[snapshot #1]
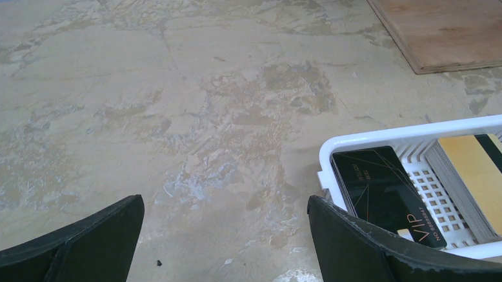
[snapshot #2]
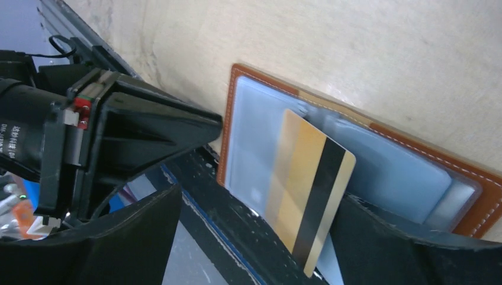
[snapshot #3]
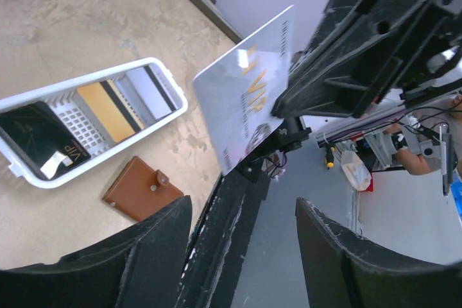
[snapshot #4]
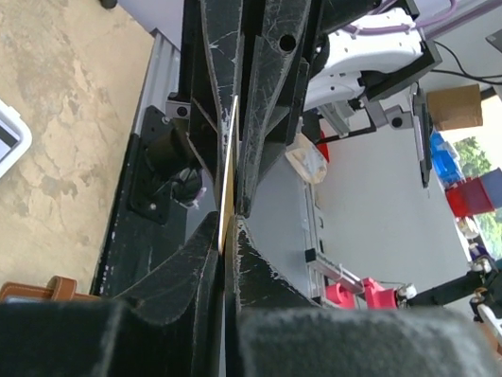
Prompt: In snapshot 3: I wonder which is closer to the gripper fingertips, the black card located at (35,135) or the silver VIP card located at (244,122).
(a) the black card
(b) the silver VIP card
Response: (b)

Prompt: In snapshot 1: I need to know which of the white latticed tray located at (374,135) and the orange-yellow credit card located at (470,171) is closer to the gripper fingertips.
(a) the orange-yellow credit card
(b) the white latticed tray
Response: (b)

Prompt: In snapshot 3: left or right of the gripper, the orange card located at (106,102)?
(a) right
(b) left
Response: (b)

